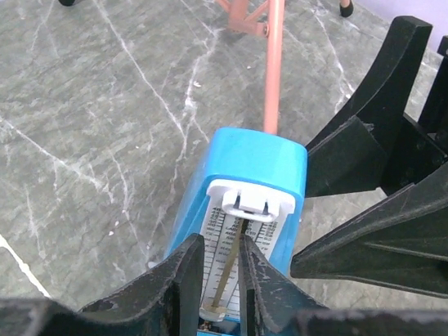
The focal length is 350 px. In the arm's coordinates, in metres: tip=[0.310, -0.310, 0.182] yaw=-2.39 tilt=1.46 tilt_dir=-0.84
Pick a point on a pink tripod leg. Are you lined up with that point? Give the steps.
Pink tripod leg: at (275, 26)
Spot straight below the gripper: (220, 239)
Offset right in the image ≈ 0.042 m
Offset up in the image ≈ 0.211 m
Image right, in the arm's axes = (cos(yaw), sin(yaw)) = (cos(-2.39), sin(-2.39)) = (-0.731, -0.683)
Image up, in the arm's axes = (-sin(yaw), cos(yaw)) = (0.683, -0.731)
Move = offset right · image right + offset up · image up = 0.042 · (-0.731, -0.683) + 0.211 · (0.683, -0.731) = (0.113, -0.183) m
Target = tip + move = (0.310, -0.310) + (0.113, -0.183) = (0.423, -0.493) m
Length of the move = √(0.113² + (-0.183)²) = 0.215 m
Lined up (within 0.02 m)? 0.215 ≥ 0.02, so no
